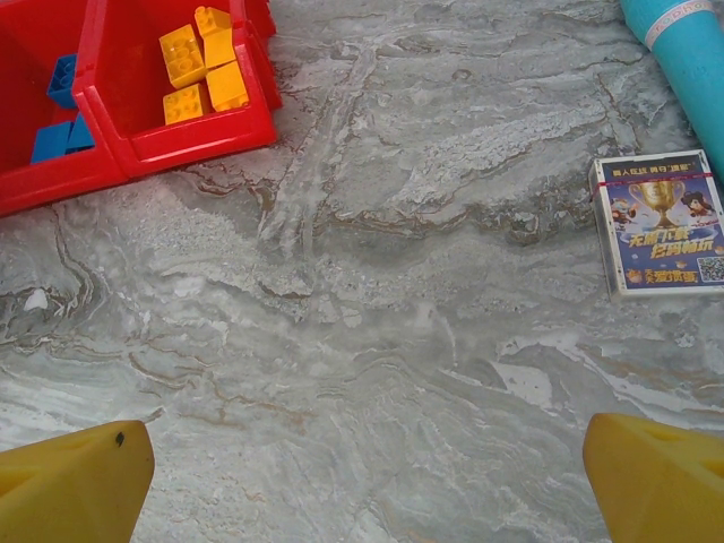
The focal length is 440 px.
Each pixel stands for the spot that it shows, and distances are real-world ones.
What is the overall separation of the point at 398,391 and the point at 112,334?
0.212 meters

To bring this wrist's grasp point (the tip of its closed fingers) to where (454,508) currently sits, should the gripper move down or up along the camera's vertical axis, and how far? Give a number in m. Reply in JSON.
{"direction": "down", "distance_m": 0.089}

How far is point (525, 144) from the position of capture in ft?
1.001

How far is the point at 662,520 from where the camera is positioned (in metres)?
0.071

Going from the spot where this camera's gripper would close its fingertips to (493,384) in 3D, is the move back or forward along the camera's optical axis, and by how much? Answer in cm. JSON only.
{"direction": "forward", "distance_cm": 15.7}

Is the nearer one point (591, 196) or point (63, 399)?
point (591, 196)

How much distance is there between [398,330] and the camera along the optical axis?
0.274m

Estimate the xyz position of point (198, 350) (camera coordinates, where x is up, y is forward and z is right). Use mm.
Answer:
(-53, 298, -112)

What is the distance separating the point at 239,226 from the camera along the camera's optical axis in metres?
0.330

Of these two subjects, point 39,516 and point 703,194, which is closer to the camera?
point 39,516

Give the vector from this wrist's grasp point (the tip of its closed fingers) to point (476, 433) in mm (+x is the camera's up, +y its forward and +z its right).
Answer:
(-54, 149, 61)

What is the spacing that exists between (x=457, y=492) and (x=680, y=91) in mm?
280

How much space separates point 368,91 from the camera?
354 mm

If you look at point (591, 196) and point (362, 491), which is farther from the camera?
point (591, 196)

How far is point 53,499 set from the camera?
2.64 inches

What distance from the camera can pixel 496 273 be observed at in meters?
0.275

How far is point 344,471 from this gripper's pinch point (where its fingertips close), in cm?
17.5

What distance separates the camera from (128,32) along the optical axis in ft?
1.152

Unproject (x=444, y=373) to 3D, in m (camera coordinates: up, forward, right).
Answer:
(-0.060, 0.258, 0.047)

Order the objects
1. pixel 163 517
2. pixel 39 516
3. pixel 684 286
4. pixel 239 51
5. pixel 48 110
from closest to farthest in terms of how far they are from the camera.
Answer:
pixel 39 516, pixel 684 286, pixel 163 517, pixel 239 51, pixel 48 110

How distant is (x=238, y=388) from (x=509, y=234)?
7.86 inches

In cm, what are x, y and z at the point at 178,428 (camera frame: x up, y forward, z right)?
(-10.0, 28.0, -11.8)

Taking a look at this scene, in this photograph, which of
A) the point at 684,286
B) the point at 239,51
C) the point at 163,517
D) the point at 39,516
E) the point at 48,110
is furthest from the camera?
the point at 48,110

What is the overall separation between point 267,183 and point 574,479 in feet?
0.909

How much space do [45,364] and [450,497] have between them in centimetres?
29.6

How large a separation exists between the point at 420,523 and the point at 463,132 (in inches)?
9.97

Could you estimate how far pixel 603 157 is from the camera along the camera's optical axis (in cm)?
28.9
